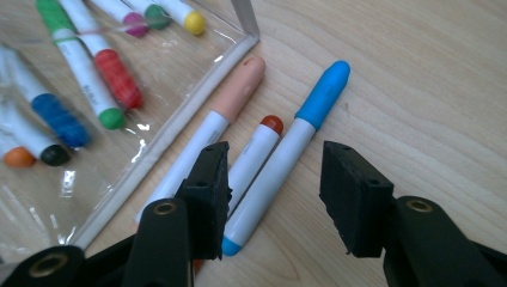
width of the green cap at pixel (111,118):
1.4 centimetres
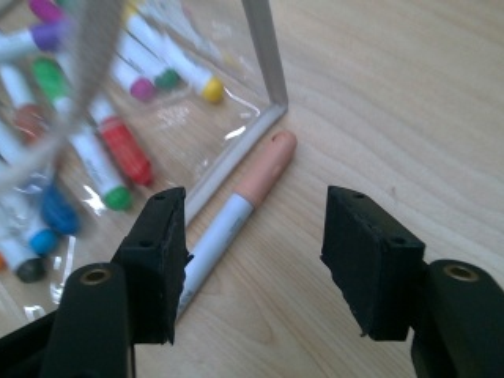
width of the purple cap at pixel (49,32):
1.9 centimetres
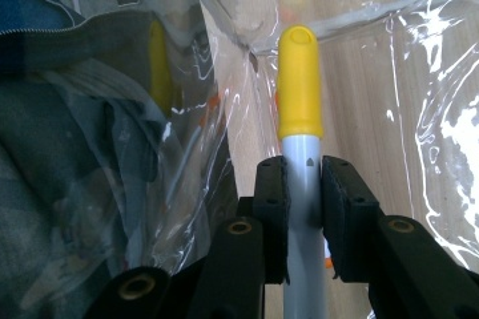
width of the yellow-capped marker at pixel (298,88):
1.8 centimetres
